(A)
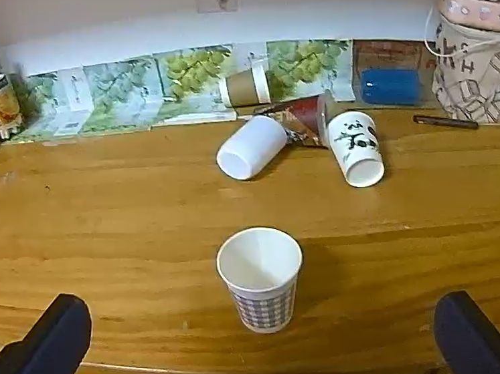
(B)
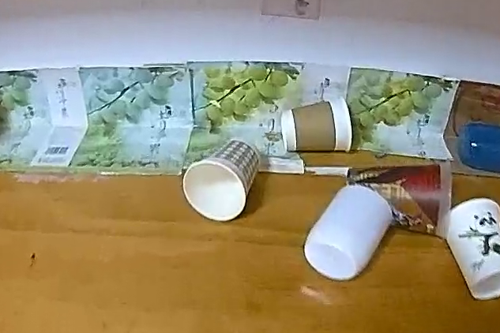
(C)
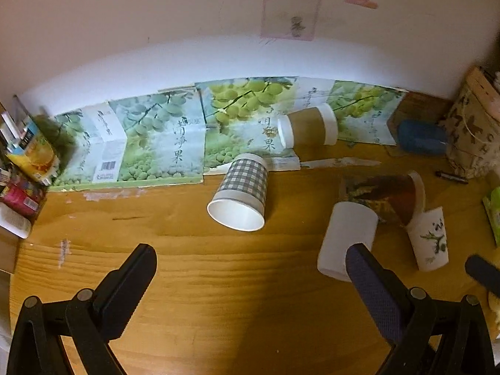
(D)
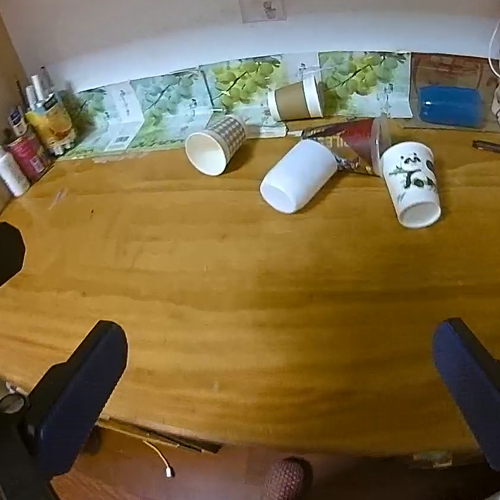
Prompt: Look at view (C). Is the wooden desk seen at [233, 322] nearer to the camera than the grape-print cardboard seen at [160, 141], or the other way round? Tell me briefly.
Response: The wooden desk, it seems.

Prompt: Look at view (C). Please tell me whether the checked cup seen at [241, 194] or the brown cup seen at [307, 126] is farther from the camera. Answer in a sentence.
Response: That would be the brown cup.

